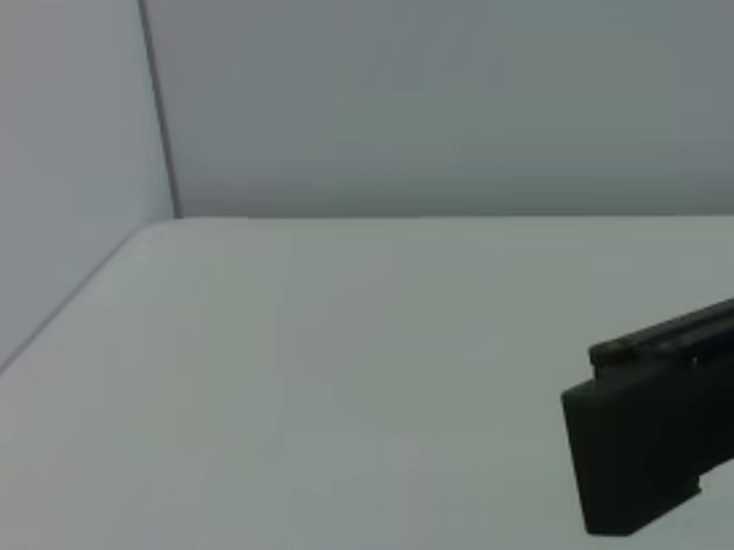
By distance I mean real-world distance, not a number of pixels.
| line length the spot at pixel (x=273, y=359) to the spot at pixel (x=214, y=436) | 6.3 cm |
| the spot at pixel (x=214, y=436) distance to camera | 59.8 cm |
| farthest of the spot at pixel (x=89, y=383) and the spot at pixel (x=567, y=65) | the spot at pixel (x=567, y=65) |
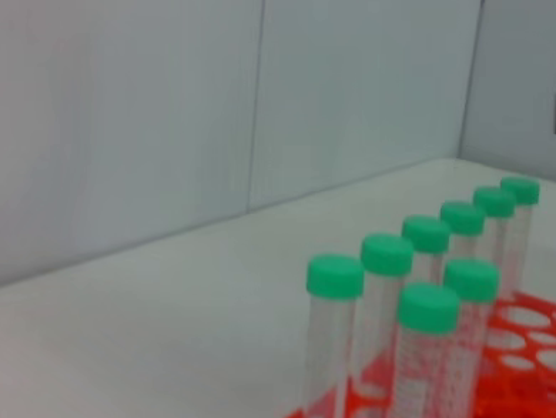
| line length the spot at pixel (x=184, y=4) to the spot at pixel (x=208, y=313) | 22.0 cm |
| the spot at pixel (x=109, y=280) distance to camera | 57.7 cm |
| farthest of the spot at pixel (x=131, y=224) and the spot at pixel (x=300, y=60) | the spot at pixel (x=300, y=60) |
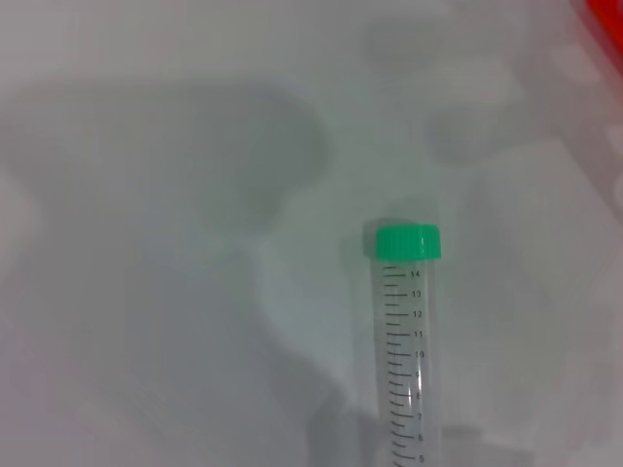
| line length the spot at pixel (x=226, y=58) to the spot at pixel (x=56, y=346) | 11.2 cm |
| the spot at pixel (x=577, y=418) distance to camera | 21.9 cm |
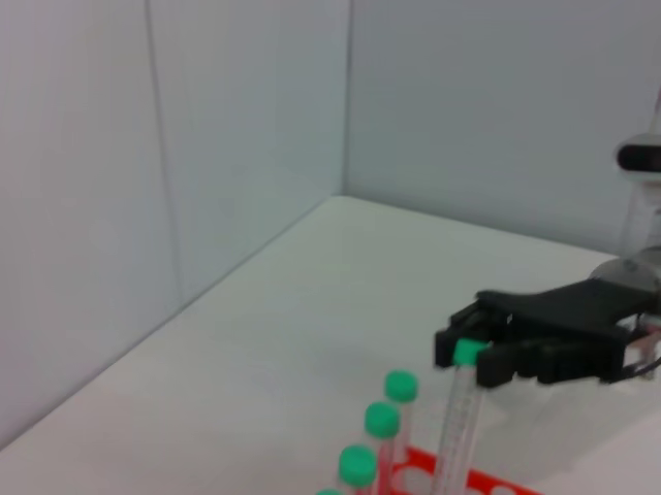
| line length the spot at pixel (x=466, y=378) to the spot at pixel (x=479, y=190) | 58.7 cm |
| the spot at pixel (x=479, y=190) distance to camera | 85.3 cm |
